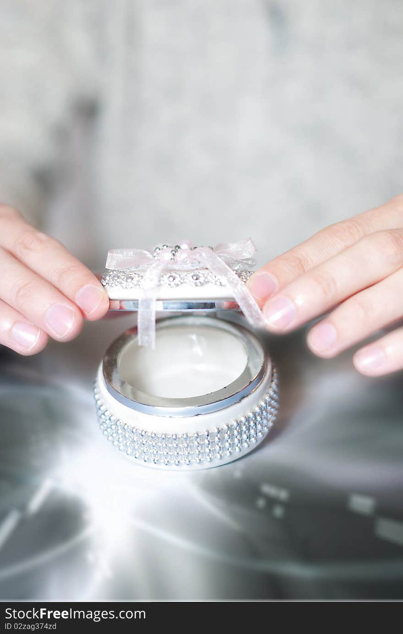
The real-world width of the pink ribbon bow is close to six centimetres.
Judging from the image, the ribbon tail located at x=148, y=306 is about three centimetres long.
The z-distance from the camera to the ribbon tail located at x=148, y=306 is twenty-two centimetres.
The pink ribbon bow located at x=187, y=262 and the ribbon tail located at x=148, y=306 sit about three centimetres from each other.
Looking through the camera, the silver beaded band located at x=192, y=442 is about twenty-two centimetres away.
